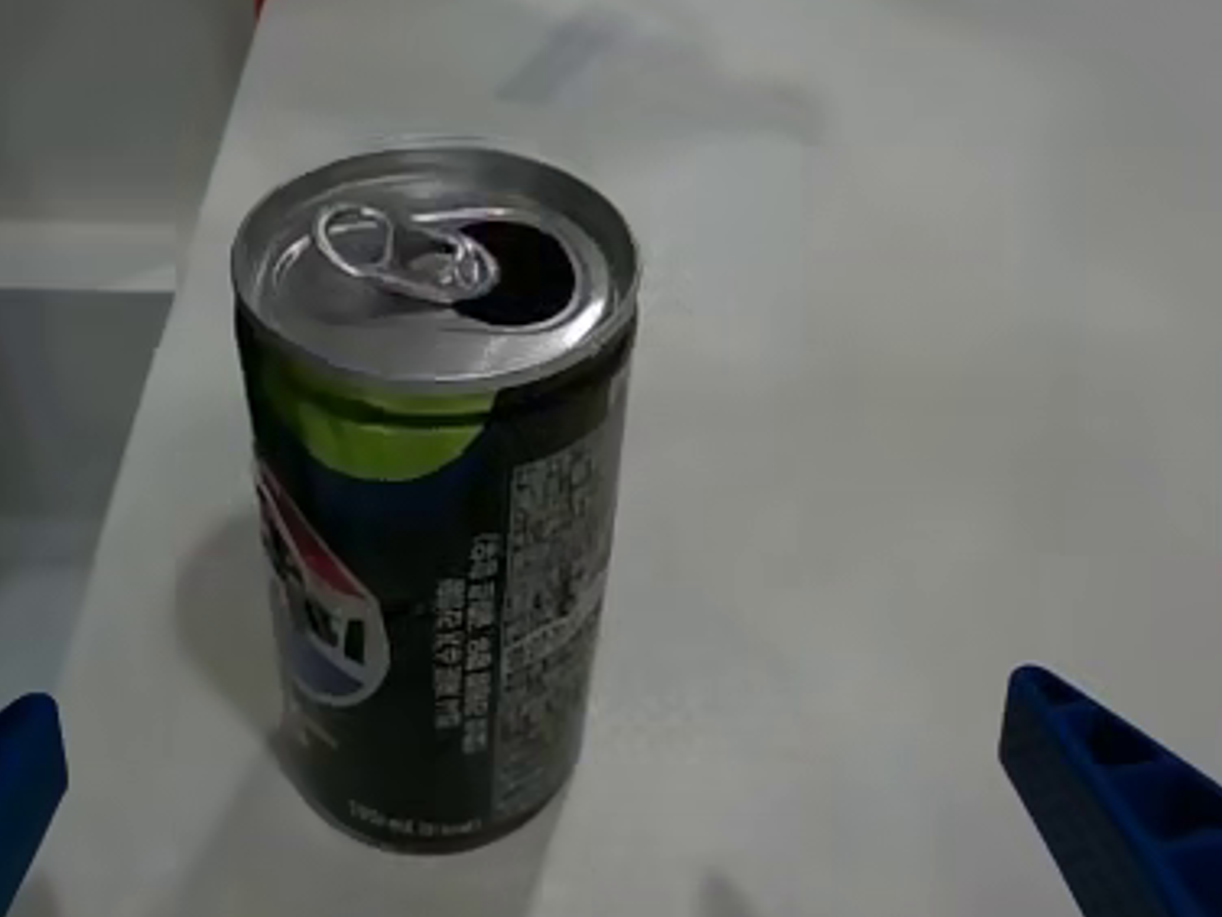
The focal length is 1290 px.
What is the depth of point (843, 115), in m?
0.413
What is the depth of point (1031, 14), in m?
0.483
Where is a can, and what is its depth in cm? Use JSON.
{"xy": [440, 388], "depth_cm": 14.4}
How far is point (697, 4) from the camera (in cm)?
47.1
